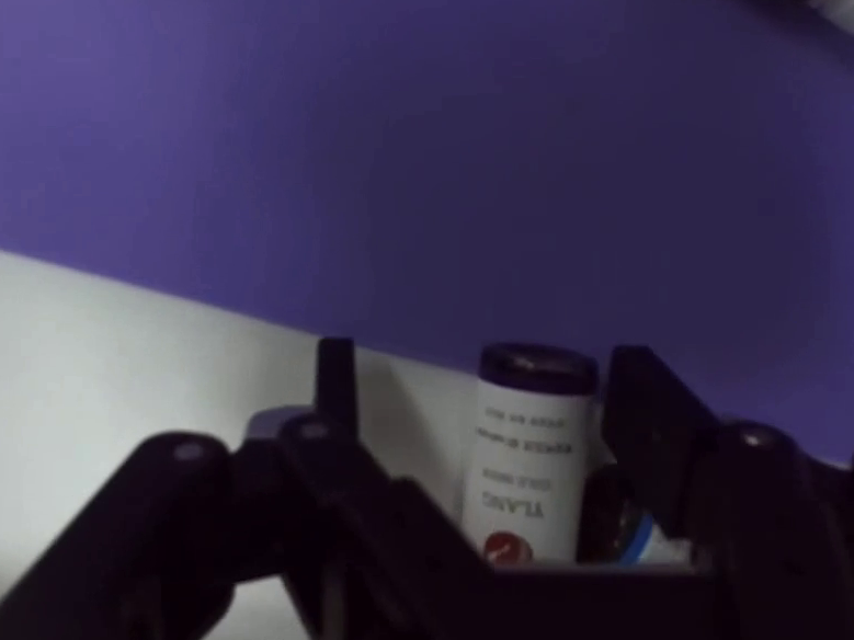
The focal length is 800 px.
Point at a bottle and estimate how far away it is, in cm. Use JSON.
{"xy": [538, 380], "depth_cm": 15.7}
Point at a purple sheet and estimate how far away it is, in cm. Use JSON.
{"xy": [431, 128], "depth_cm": 17.6}
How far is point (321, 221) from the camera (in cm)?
17.6
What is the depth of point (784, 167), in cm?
18.1
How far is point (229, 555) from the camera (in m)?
0.116
